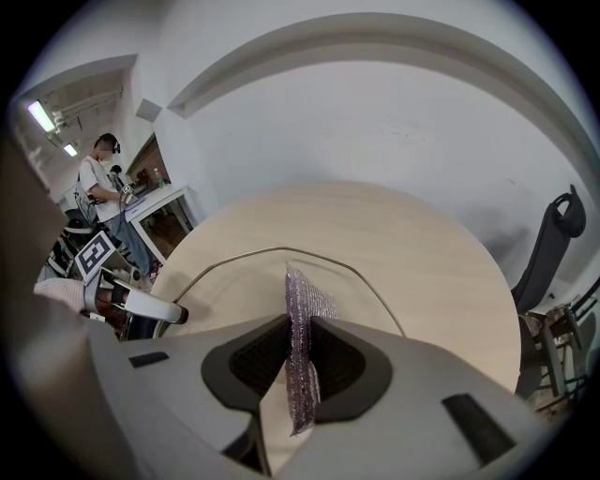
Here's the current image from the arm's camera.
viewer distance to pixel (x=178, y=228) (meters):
1.793
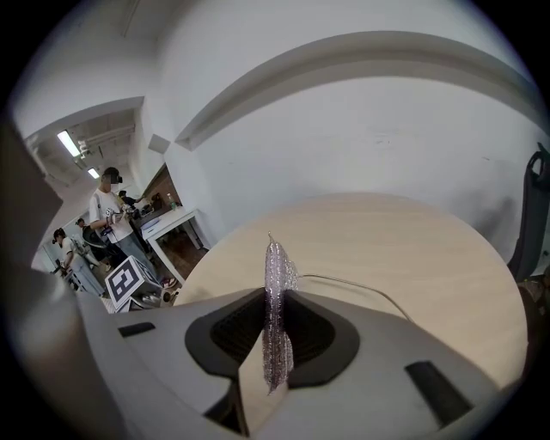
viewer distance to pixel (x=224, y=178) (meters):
1.099
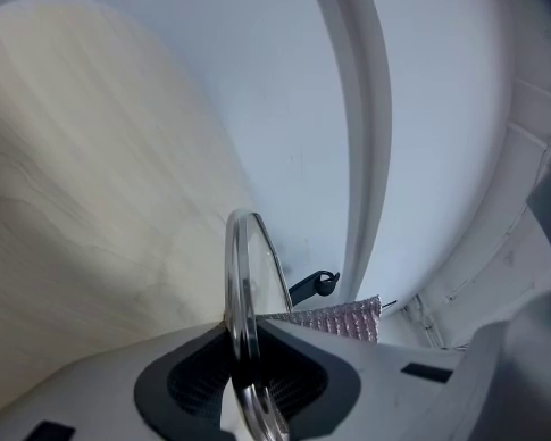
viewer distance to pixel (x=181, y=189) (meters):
0.189
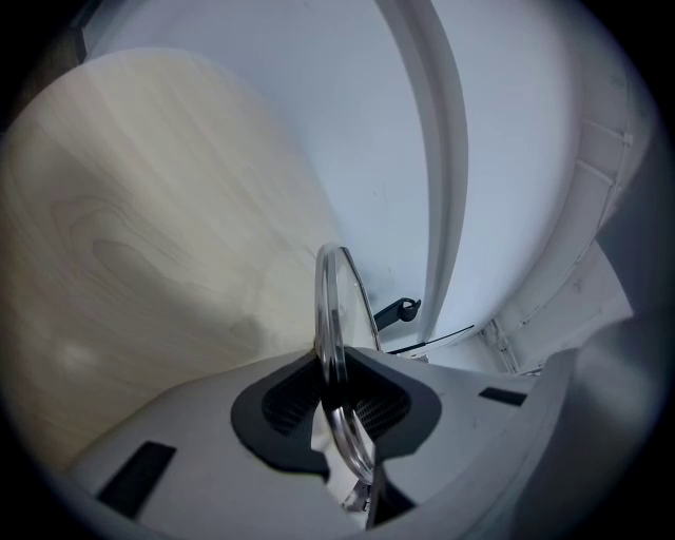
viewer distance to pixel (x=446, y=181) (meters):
0.773
